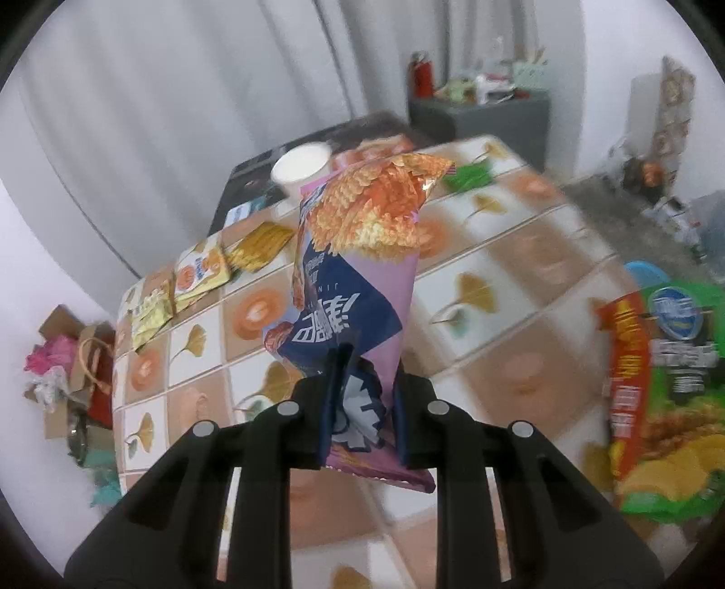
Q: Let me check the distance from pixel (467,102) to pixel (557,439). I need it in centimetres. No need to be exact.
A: 100 cm
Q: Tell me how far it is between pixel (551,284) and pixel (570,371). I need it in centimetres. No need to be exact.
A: 9 cm
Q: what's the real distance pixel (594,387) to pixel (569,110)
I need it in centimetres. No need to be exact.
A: 128 cm
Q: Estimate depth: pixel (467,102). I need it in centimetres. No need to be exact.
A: 76 cm
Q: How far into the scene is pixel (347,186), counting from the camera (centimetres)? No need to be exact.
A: 12 cm
